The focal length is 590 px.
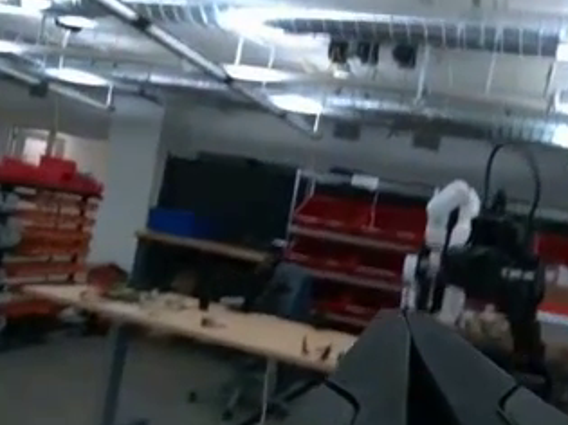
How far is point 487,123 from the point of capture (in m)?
4.656

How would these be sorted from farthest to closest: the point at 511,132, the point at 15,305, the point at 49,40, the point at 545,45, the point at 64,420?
the point at 49,40 → the point at 511,132 → the point at 15,305 → the point at 545,45 → the point at 64,420

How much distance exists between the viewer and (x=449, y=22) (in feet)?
12.504

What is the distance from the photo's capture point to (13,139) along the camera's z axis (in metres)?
5.266

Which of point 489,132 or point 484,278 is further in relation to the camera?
point 489,132

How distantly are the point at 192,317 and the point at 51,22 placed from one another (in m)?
3.582

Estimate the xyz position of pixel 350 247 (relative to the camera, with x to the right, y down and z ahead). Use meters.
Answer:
(0.495, 0.258, 4.219)

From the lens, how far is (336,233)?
4275 mm

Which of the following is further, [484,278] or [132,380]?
[132,380]

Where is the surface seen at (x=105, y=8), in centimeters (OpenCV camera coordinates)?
(-122.0, -141.9, 431.9)

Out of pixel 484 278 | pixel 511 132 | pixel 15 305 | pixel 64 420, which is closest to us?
pixel 484 278

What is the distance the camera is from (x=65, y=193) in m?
4.497

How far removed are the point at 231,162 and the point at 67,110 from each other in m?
1.503

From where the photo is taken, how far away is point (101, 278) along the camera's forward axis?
3.246m

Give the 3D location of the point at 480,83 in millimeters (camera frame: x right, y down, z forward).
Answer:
(1521, -995, 4404)

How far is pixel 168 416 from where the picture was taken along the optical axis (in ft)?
10.784

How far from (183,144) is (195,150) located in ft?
0.406

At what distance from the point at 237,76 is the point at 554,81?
2.504 m

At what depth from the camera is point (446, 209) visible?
2.571 metres

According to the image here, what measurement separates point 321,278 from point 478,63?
1981 millimetres

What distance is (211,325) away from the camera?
102.48 inches

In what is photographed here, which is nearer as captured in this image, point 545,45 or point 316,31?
point 545,45

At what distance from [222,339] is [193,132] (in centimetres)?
311.1
